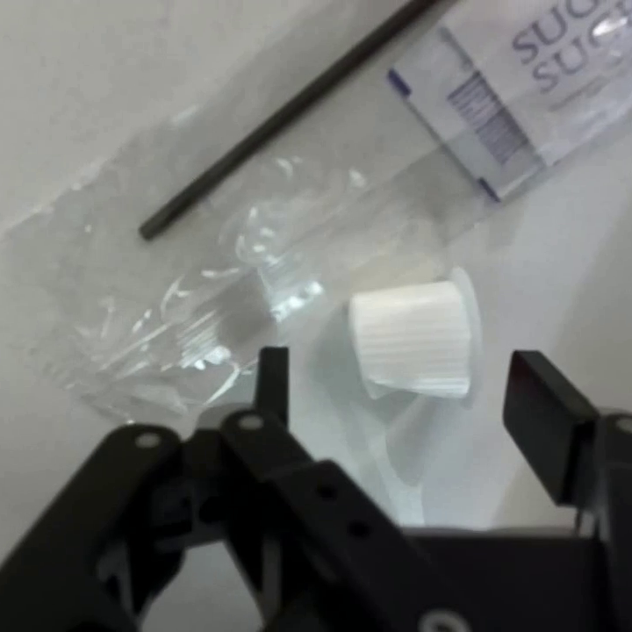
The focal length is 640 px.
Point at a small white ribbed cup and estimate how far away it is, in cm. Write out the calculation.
Pixel: (414, 323)
Opposite edges: (358, 360), (480, 328)
Size in the image = √((480 - 358)² + (360 - 328)²) = 126 px
Real size ≈ 2.9 cm
Depth = focal length × real size / size in the image = 640 × 2.9 / 126 = 14.7 cm
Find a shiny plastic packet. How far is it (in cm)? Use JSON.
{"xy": [141, 319], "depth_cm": 15.8}
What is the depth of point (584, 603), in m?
0.083
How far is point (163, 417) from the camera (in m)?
0.178
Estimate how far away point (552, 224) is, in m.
0.167
